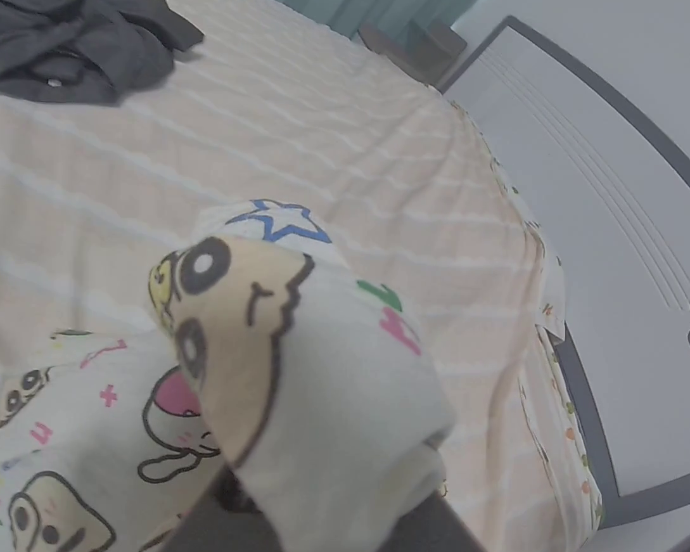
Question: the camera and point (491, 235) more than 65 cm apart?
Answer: No

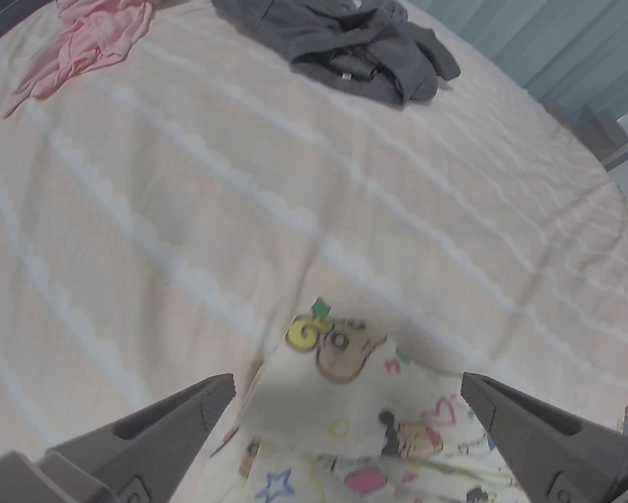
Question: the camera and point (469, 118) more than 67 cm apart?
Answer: No

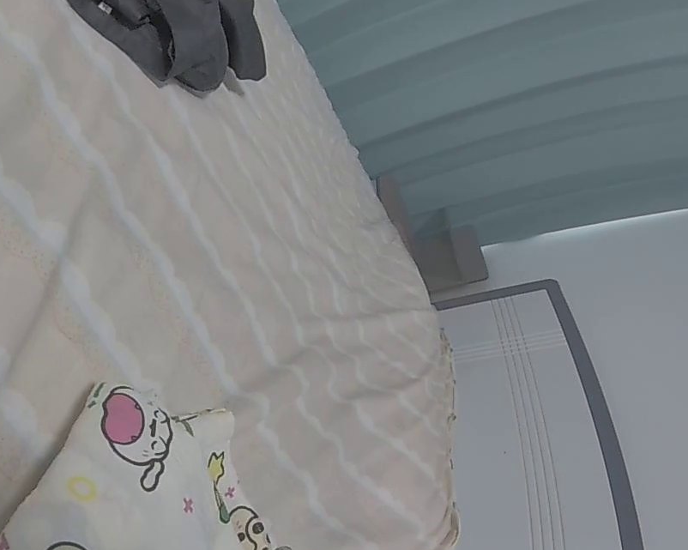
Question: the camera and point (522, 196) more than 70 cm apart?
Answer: Yes

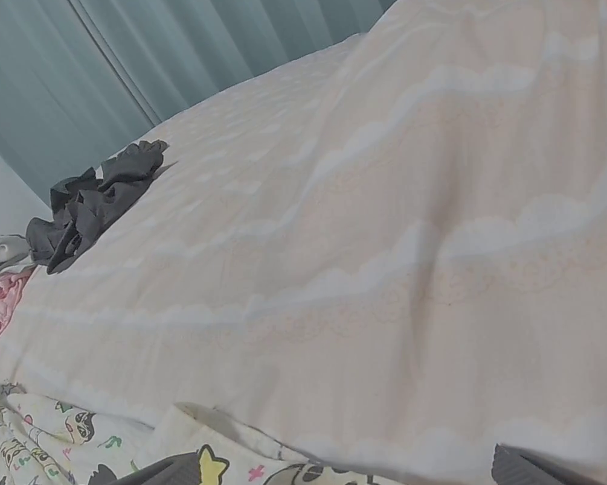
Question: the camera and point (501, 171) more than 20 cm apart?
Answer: No

